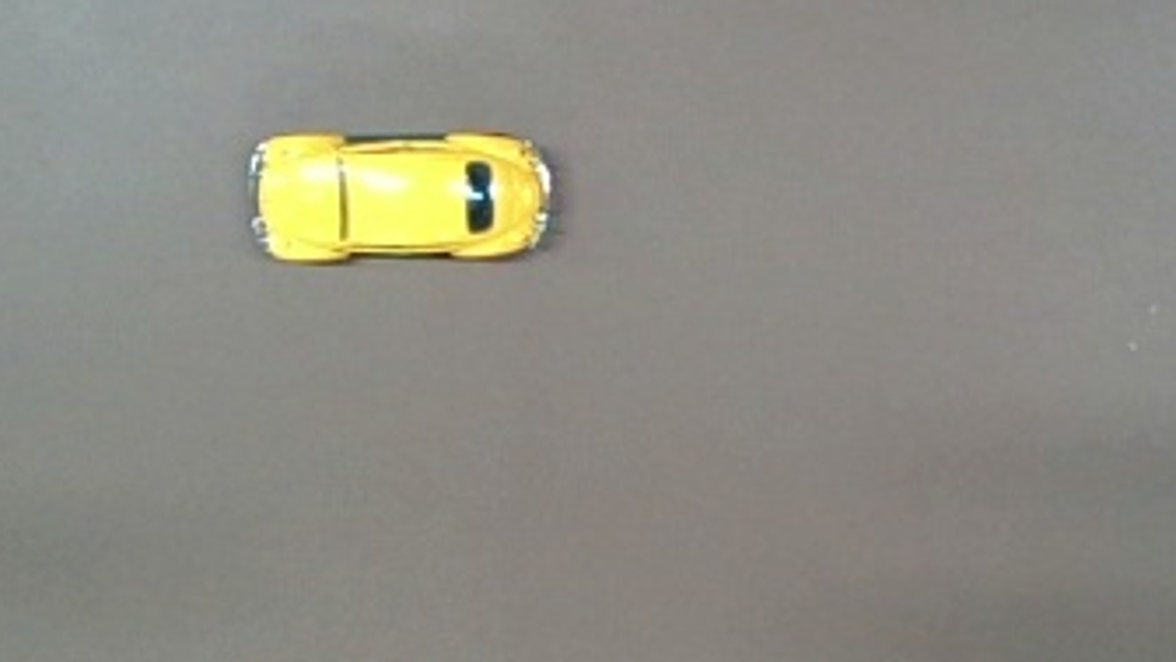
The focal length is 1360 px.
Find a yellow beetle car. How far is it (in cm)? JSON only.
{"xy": [400, 197], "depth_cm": 49.1}
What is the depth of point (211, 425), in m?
0.531
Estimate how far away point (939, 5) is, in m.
0.518
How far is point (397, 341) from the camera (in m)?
0.528
